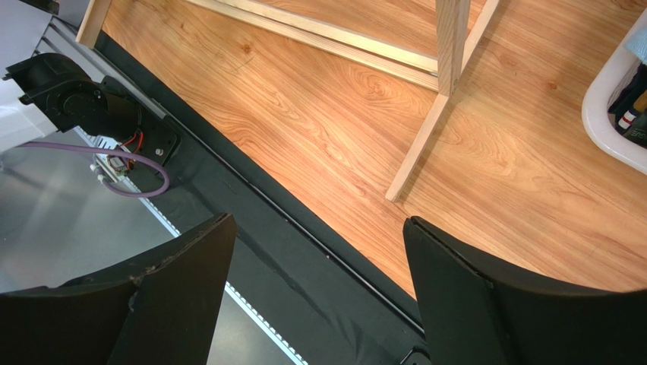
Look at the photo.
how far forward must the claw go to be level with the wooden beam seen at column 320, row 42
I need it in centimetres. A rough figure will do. The wooden beam seen at column 320, row 42 is 30 centimetres ahead.
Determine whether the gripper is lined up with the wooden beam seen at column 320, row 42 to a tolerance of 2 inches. No.
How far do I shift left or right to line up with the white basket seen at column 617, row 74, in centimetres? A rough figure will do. Just about 21 centimetres right.
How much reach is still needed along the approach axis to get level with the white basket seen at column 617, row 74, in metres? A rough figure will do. It's 0.12 metres.
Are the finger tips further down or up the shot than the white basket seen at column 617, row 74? In the shot, the finger tips appear further down.
